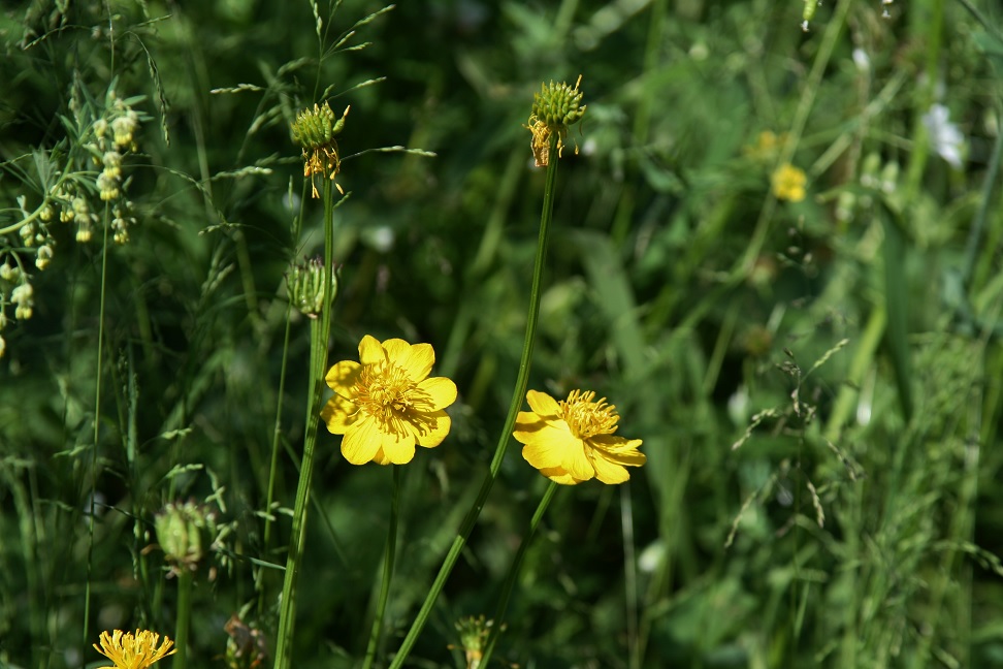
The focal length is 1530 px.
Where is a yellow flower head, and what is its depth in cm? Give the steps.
Location: (575, 439)
Opposite edges: (517, 417), (643, 464)
Span in the image = sqrt((643 - 517)^2 + (464 - 417)^2) = 134 px
Real span ≈ 3.5 cm
Distance from the camera = focal length * real span / span in the image = 1530 * 3.5 / 134 = 40.0 cm
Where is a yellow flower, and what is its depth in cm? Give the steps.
Location: (388, 402)
Opposite edges: (342, 445), (434, 357)
Span in the image = sqrt((434 - 342)^2 + (445 - 357)^2) = 127 px
Real span ≈ 3.4 cm
Distance from the camera = focal length * real span / span in the image = 1530 * 3.4 / 127 = 41.0 cm
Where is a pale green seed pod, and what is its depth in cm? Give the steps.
Location: (184, 534)
Opposite edges: (181, 570), (187, 502)
Span in the image = sqrt((187 - 181)^2 + (570 - 502)^2) = 68 px
Real span ≈ 1.7 cm
Distance from the camera = focal length * real span / span in the image = 1530 * 1.7 / 68 = 38.2 cm
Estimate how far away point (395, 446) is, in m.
0.388
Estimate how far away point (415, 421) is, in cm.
40.1
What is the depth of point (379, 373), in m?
0.407
